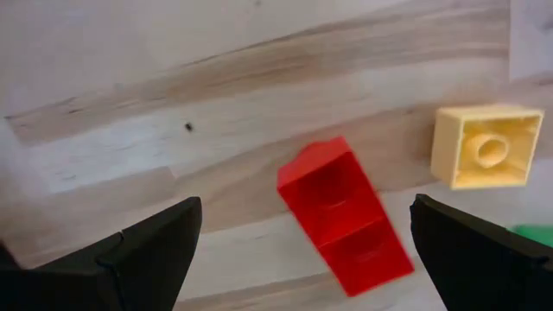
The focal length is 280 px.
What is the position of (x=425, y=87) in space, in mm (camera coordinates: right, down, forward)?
(67, -32, 126)

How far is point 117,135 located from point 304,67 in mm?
96

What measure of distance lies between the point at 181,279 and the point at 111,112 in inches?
3.53

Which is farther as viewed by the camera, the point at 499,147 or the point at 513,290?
the point at 499,147

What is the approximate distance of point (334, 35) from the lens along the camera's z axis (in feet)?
0.392

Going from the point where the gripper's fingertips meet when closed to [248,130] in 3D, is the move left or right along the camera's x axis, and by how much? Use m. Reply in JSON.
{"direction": "left", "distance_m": 0.025}

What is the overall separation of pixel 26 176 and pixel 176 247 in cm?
12.0

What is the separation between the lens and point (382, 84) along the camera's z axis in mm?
126

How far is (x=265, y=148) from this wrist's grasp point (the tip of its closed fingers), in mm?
41

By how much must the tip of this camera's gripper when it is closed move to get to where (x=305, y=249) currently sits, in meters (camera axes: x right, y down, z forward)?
(0.005, 0.033, 0.050)

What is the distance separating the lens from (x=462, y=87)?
0.413ft

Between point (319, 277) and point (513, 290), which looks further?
point (319, 277)

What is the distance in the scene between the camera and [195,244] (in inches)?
3.97

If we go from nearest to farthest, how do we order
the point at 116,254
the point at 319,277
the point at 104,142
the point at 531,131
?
the point at 116,254 → the point at 531,131 → the point at 104,142 → the point at 319,277

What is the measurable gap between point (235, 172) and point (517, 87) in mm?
137

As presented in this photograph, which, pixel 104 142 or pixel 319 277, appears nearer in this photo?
pixel 104 142

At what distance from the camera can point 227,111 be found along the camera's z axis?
0.433 feet

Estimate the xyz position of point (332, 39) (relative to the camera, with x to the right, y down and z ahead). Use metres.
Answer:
(0.023, -0.051, 0.120)

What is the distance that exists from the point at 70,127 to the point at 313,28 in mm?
125

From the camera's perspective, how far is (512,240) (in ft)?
0.223

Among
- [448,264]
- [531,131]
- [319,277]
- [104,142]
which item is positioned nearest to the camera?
[448,264]

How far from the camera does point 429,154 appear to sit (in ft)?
0.451

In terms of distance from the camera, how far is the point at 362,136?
0.135 m

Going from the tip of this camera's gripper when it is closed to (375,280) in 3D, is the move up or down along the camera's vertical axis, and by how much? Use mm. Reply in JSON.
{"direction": "down", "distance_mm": 33}

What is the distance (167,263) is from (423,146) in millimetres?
123

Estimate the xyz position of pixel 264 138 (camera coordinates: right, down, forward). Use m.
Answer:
(-0.007, -0.009, 0.136)

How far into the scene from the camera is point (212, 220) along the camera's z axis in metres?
0.154
